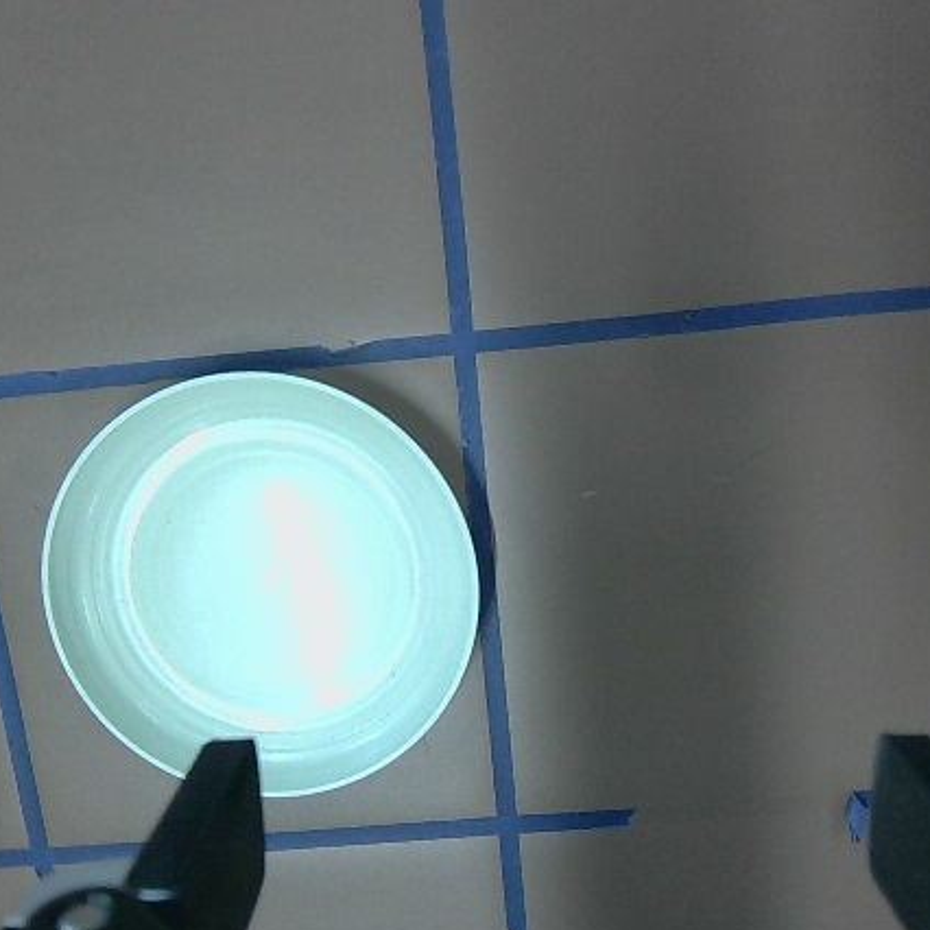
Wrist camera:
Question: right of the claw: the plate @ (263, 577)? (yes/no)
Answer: no

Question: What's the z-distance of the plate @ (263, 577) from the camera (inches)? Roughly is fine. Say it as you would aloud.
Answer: nineteen inches

